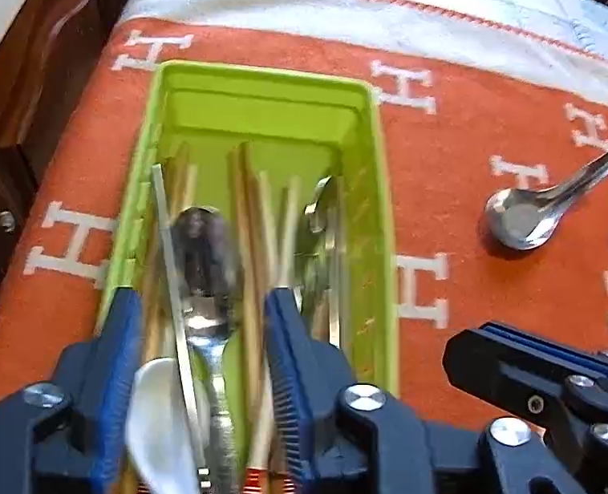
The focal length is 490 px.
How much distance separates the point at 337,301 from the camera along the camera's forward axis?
245 mm

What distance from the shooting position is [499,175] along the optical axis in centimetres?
30.9

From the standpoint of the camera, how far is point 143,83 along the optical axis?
0.29 m

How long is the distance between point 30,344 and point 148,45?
212 mm

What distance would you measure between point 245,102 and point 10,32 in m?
0.16

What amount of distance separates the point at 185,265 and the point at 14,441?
154mm

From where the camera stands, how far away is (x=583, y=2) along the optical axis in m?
0.48

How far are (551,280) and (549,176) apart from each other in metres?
0.08

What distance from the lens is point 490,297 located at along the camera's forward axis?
10.47 inches

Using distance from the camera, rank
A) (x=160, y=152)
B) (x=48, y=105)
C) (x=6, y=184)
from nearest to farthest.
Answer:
(x=160, y=152) < (x=6, y=184) < (x=48, y=105)

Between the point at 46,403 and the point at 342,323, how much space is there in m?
0.18

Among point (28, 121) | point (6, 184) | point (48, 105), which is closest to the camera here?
point (6, 184)

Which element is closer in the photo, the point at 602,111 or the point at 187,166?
the point at 187,166

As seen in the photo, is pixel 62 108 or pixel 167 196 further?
pixel 62 108

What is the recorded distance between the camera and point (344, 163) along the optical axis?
0.28m

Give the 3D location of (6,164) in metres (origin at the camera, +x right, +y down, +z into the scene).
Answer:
(-0.199, -0.052, 0.286)

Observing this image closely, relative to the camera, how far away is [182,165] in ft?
0.85

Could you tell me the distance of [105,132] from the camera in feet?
0.87

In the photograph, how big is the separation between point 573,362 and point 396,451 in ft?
0.26

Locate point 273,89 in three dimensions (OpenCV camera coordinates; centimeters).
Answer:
(-1.5, -8.5, 25.7)

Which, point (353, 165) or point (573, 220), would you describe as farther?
point (573, 220)

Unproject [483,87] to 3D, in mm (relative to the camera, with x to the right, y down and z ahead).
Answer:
(141, -115, 346)

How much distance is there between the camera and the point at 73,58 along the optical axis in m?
0.39
